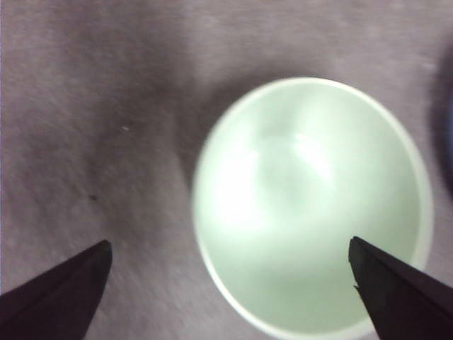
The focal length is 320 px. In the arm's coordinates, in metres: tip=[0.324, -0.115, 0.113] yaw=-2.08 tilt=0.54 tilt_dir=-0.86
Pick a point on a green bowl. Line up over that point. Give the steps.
Green bowl: at (307, 166)
Going straight down, the gripper lands at: (216, 239)
Offset right in the image: about 0.070 m
Offset up in the image: about 0.046 m
Image right, in the arm's axes = (cos(yaw), sin(yaw)) = (cos(-2.08), sin(-2.08)) = (-0.487, -0.873)
Image up, in the arm's axes = (-sin(yaw), cos(yaw)) = (0.873, -0.487)
Move = offset right * image right + offset up * image up = 0.070 * (-0.487, -0.873) + 0.046 * (0.873, -0.487) = (0.006, -0.084) m
New position = tip + move = (0.324, -0.115) + (0.006, -0.084) = (0.330, -0.199) m
Distance to move = sqrt(0.006^2 + (-0.084)^2) = 0.084 m
Already lined up (within 0.02 m)? 0.084 >= 0.02, so no
